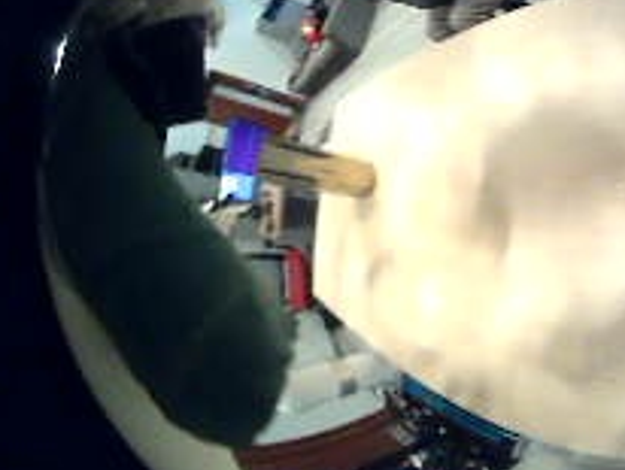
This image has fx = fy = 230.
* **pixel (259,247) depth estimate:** 296 cm
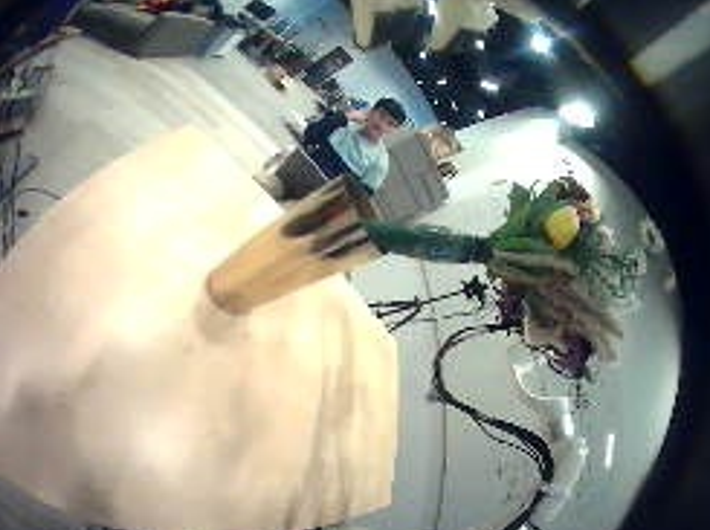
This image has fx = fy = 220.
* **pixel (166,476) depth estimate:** 12 cm
